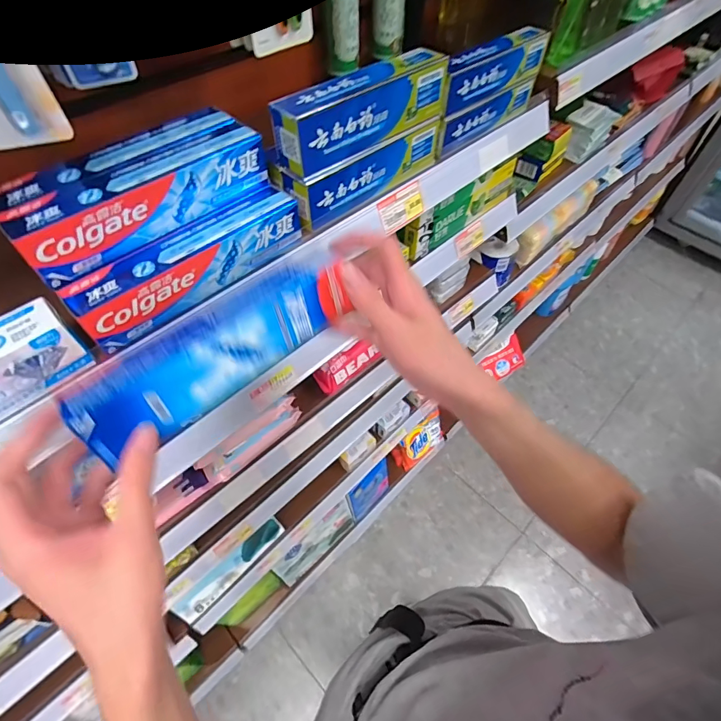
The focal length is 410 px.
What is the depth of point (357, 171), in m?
0.42
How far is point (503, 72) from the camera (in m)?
0.47
